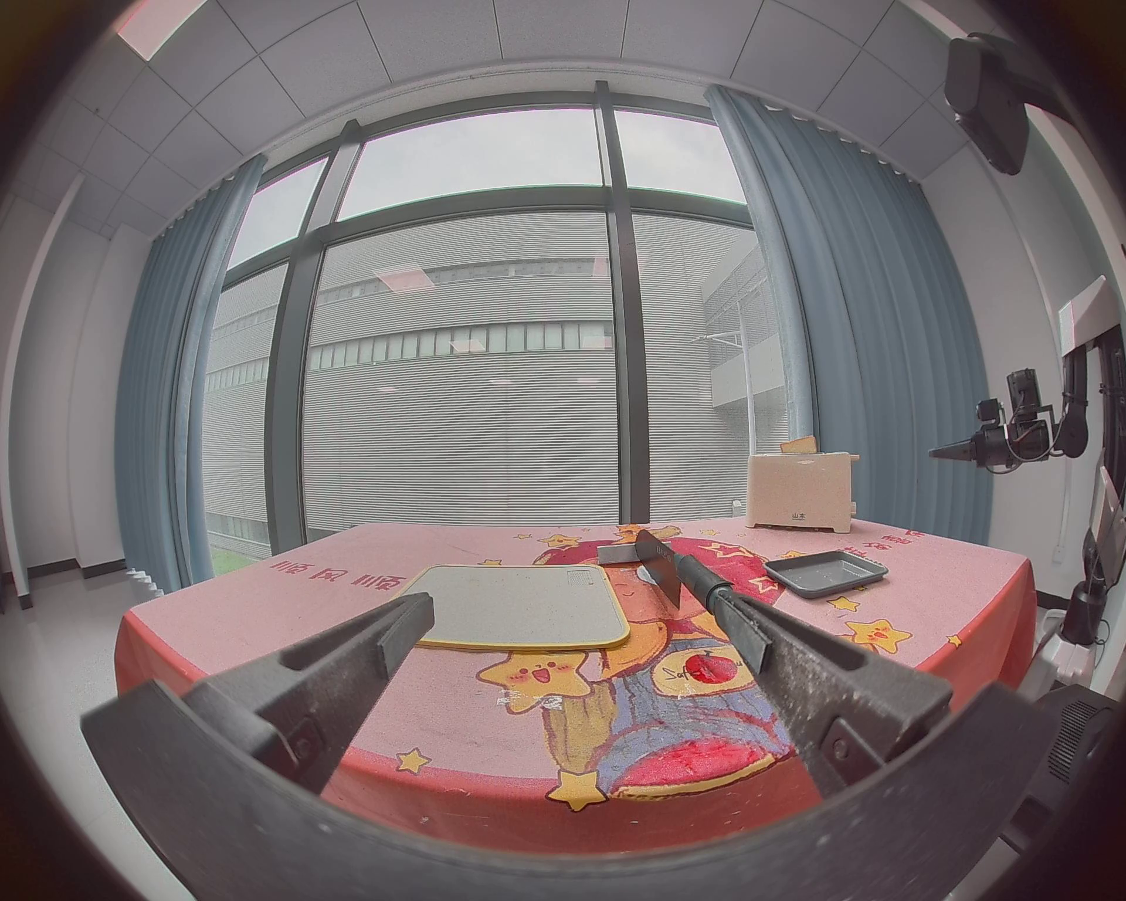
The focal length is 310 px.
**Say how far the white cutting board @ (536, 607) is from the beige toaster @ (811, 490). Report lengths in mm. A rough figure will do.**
around 573 millimetres

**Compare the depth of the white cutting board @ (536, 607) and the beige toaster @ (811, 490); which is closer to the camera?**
the white cutting board

